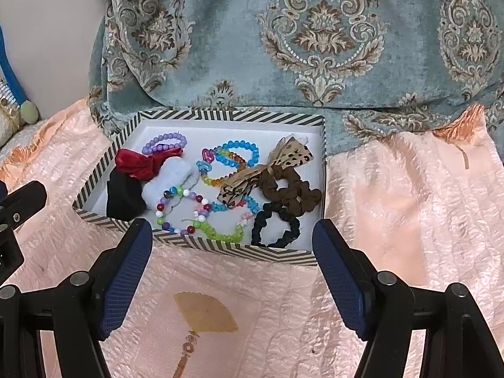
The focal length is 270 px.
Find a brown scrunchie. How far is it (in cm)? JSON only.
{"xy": [300, 199], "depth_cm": 32.0}
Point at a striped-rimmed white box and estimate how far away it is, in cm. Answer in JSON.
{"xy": [207, 128], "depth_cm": 46.5}
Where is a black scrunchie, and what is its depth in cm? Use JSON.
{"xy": [290, 235], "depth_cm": 27.8}
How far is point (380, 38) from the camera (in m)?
0.361
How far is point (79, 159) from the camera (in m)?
0.463
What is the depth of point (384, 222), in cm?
28.4
